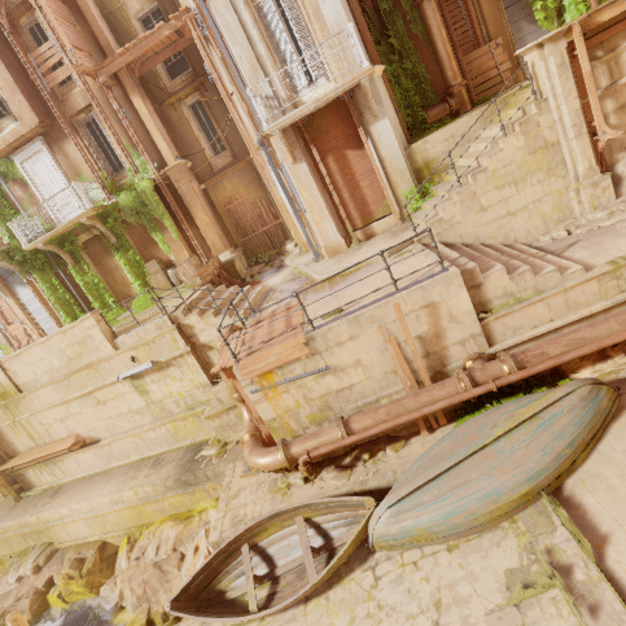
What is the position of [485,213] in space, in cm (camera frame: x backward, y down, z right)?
(-1159, -264, 453)

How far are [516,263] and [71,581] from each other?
17.0 m

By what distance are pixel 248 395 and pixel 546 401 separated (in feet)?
19.8

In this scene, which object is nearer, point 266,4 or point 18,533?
point 266,4

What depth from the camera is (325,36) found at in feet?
40.4

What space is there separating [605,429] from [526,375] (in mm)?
1495

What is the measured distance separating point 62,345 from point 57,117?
31.1 feet

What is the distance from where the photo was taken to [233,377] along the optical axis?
10.2 m

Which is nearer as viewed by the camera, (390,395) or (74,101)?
(390,395)

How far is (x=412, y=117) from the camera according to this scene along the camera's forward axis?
14326mm

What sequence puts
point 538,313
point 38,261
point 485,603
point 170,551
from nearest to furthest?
1. point 485,603
2. point 538,313
3. point 170,551
4. point 38,261

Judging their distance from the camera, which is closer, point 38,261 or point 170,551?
point 170,551

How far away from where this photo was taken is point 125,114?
53.2 feet

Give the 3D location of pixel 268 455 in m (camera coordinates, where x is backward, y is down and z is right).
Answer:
(-9.63, 3.36, -1.07)

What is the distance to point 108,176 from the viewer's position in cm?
1726

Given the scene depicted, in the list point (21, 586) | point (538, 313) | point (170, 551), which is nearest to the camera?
point (538, 313)

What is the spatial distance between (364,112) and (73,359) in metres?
12.9

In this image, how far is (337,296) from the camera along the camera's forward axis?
429 inches

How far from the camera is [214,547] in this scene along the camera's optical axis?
972cm

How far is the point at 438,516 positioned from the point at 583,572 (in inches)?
81.0

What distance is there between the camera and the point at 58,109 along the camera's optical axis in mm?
16215

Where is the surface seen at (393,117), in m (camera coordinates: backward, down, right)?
(-13.14, -5.99, 2.40)

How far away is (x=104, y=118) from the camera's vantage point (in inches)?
642
